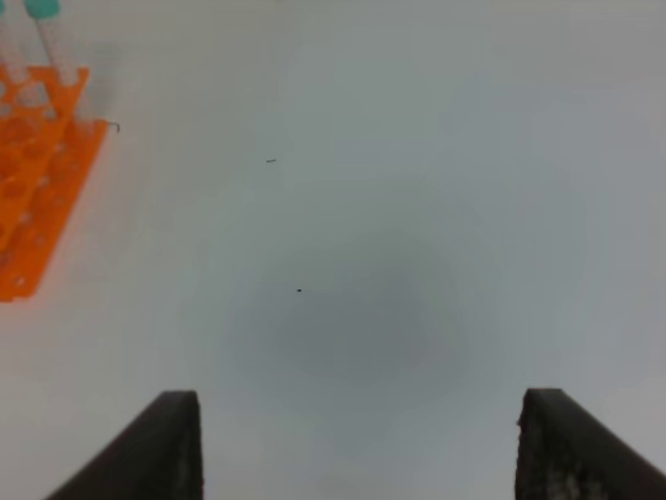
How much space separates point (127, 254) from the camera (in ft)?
1.583

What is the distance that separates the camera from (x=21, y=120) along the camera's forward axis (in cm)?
48.7

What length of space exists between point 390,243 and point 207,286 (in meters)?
0.120

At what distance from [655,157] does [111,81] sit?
415 mm

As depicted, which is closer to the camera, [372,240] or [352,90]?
[372,240]

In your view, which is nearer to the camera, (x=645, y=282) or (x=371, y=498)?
(x=371, y=498)

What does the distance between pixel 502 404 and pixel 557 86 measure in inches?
11.45

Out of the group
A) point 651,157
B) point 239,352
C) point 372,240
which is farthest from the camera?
point 651,157

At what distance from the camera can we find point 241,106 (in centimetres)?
57.8

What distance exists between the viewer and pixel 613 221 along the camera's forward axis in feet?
1.628

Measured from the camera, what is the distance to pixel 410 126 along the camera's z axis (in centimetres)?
56.1

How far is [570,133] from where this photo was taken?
1.819 ft

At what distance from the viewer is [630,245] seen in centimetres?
48.2

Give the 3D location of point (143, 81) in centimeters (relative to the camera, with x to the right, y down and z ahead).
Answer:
(-15.0, -13.4, 59.9)

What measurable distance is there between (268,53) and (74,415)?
551 millimetres

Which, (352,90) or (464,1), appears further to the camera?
(464,1)

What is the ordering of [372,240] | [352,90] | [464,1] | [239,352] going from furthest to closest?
[464,1] → [352,90] → [372,240] → [239,352]

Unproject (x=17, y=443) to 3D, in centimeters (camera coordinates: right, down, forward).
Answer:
(-16.5, 10.1, 39.6)

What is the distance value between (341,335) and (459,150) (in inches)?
7.18

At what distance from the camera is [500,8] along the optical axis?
0.664 meters

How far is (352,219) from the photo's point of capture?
0.500 meters

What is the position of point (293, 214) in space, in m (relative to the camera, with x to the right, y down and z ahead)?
(-0.027, -0.024, 0.503)

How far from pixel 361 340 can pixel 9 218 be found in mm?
212
